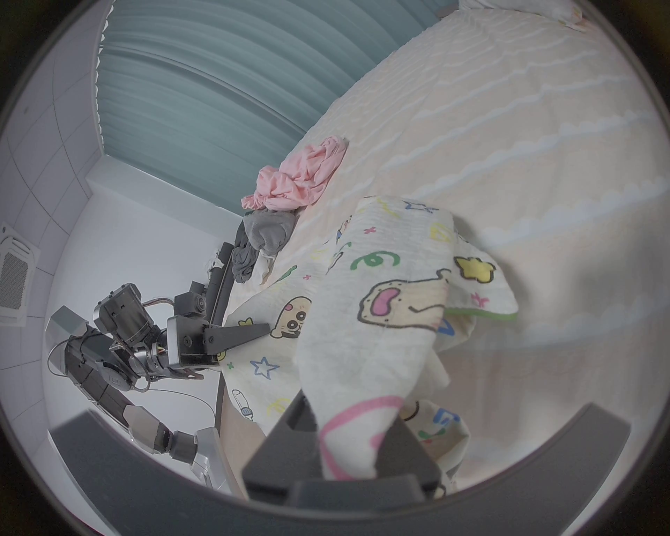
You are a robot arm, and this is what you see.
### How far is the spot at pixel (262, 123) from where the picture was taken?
119.8 centimetres

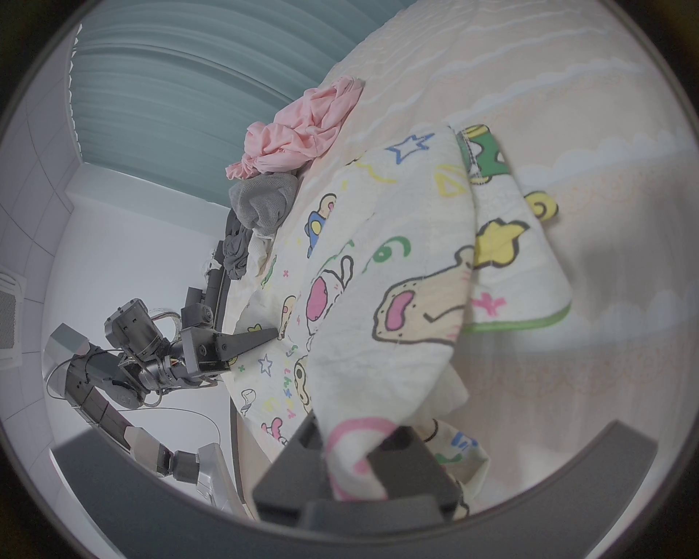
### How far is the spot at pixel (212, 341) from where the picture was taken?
17.8 centimetres

